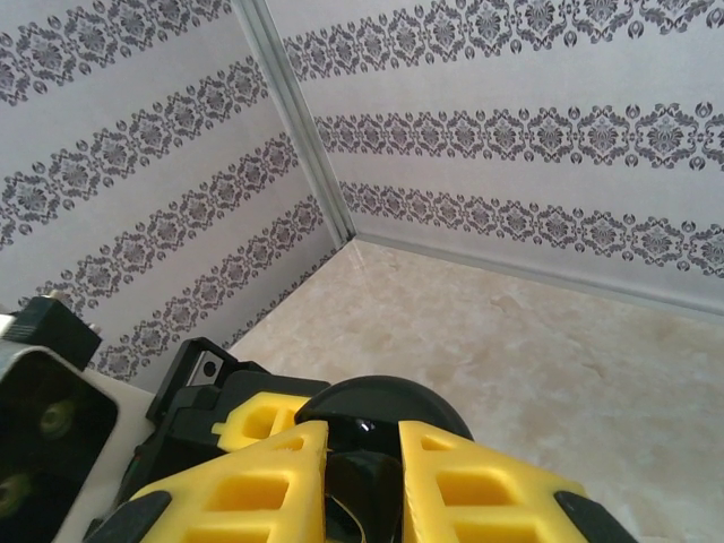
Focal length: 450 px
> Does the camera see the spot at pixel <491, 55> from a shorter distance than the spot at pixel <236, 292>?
Yep
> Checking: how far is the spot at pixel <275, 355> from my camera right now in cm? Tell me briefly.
The camera is 70.0 cm from the spot at pixel <275, 355>.
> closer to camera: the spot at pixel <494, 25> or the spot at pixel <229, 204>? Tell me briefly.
Closer: the spot at pixel <494, 25>
